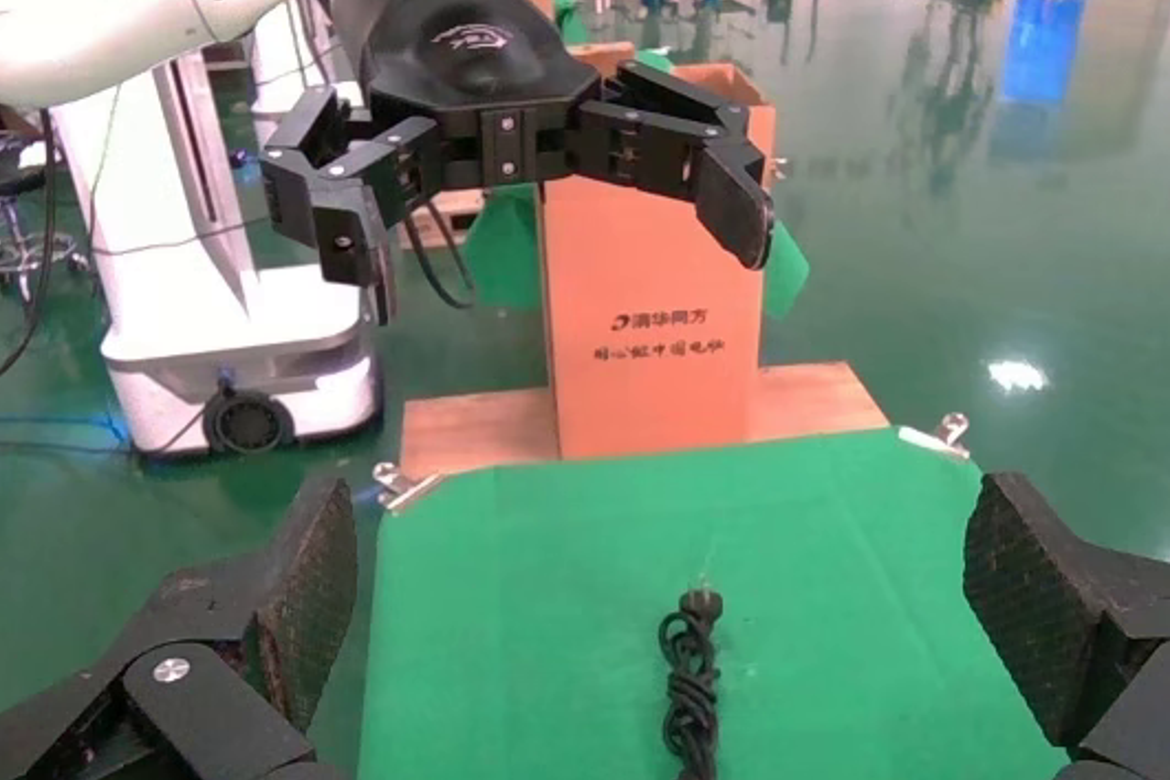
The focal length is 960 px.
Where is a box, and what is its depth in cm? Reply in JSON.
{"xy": [655, 298], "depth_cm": 156.1}
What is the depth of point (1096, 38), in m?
4.188
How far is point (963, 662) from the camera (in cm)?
74.7
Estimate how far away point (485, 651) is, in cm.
77.0
